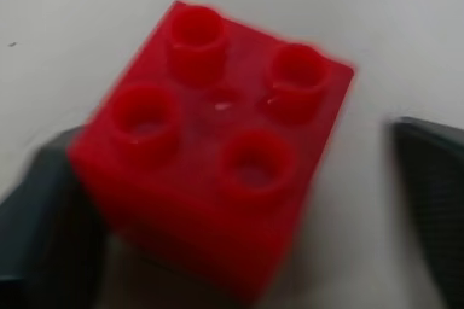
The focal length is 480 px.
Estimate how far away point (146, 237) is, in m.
0.079
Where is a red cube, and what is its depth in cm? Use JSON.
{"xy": [197, 155], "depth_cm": 6.9}
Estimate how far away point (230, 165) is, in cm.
6.7
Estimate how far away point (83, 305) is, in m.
0.075
